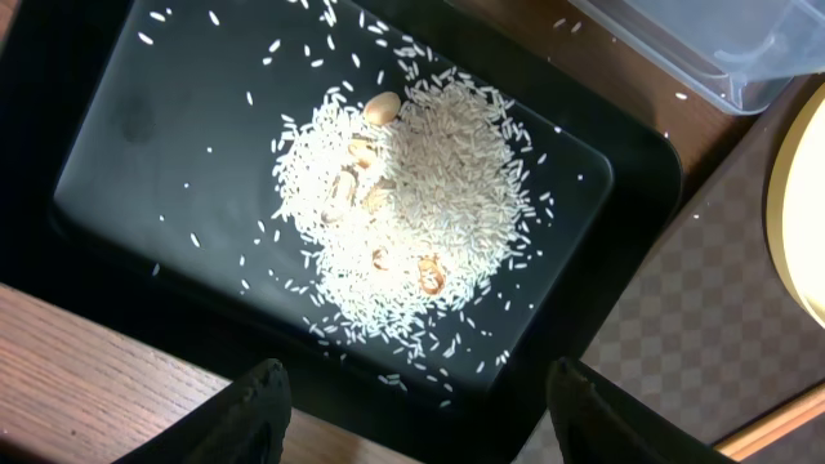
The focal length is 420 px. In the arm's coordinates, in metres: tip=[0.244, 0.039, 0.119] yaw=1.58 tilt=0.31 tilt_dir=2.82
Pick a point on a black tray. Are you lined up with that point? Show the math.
Black tray: pixel (147, 155)
Where the gripper would land: (389, 258)
Offset right in the picture ≈ -0.118 m
Offset up in the picture ≈ 0.051 m
Picture right, in the arm's axes = (cos(yaw), sin(yaw)) = (cos(1.58), sin(1.58)) = (-0.009, 1.000)
Picture up, in the arm's axes = (-sin(yaw), cos(yaw)) = (-1.000, -0.009)
Move = offset right × picture right + offset up × picture up = -0.118 × (-0.009, 1.000) + 0.051 × (-1.000, -0.009) = (-0.050, -0.118) m
Target = tip + move = (0.244, 0.039) + (-0.050, -0.118) = (0.194, -0.079) m
Length of the move = √((-0.050)² + (-0.118)²) = 0.128 m
Lined up (within 0.02 m)? 0.128 ≥ 0.02, so no
